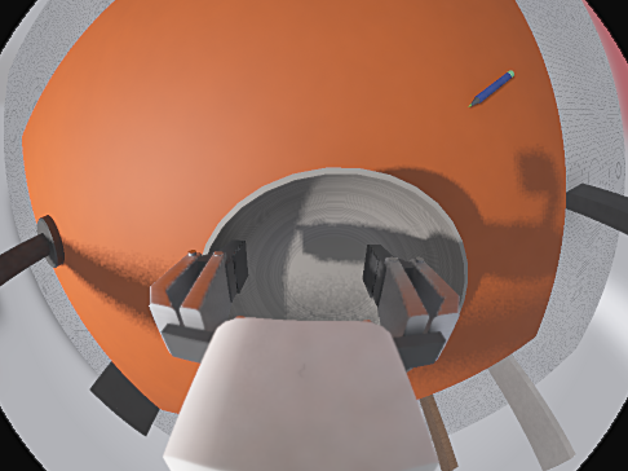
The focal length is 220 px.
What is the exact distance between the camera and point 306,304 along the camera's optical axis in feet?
0.634

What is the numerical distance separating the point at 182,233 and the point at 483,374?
2.796 meters

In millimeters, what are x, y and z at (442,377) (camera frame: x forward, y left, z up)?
(248, -193, -213)

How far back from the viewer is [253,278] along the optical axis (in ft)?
0.567

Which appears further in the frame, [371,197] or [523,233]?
[523,233]

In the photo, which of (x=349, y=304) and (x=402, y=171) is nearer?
(x=402, y=171)

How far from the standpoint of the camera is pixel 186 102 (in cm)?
13.9

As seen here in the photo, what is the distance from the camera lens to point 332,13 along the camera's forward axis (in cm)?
11.3

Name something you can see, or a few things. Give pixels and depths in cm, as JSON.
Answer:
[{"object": "bowl", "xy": [331, 241], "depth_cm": 17.2}, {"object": "pen", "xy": [491, 88], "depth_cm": 12.0}]

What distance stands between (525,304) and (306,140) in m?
0.357

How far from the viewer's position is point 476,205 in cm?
16.3

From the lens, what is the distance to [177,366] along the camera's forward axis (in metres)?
0.250

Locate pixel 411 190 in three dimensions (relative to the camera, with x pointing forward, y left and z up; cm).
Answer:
(10.4, -5.0, 2.2)

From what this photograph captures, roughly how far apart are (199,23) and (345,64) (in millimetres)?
137

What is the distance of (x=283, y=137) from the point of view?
0.150m

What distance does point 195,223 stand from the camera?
174mm

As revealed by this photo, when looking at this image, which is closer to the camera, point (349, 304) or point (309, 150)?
point (309, 150)

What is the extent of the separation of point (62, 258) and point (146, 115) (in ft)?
0.991
